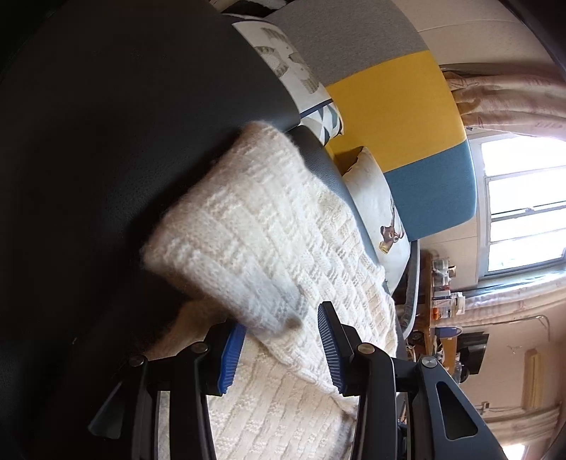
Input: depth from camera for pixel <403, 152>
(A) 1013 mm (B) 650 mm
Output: (B) 650 mm
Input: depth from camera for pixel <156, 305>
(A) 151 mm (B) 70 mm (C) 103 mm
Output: (C) 103 mm
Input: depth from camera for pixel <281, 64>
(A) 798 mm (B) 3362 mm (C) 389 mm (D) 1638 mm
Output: (C) 389 mm
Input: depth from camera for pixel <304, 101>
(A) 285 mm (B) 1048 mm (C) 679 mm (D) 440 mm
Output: (D) 440 mm
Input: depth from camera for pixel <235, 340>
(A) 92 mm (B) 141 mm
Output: (A) 92 mm
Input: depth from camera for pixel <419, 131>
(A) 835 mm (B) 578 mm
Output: (B) 578 mm
